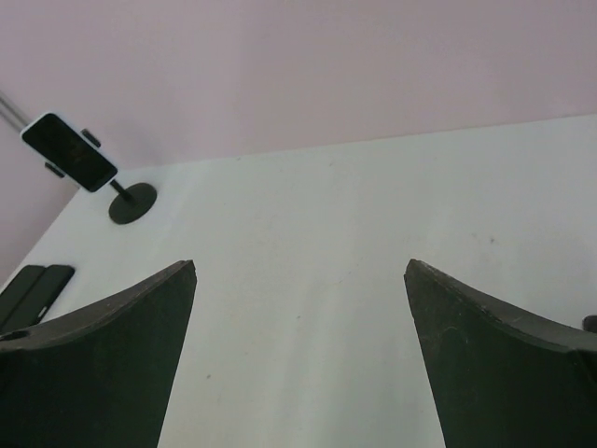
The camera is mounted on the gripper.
Q1. I'm trying to figure out if the surface at [34, 286] or the surface at [401, 391] is closer to the camera. Which?
A1. the surface at [401, 391]

Q2. I want to know how far the surface at [554, 143] is from the surface at [34, 286]. A rough figure will do.
A2. 947 millimeters

Q3. How far back from the lens is the surface at [300, 55]? A rough figure will do.
A3. 577 millimeters

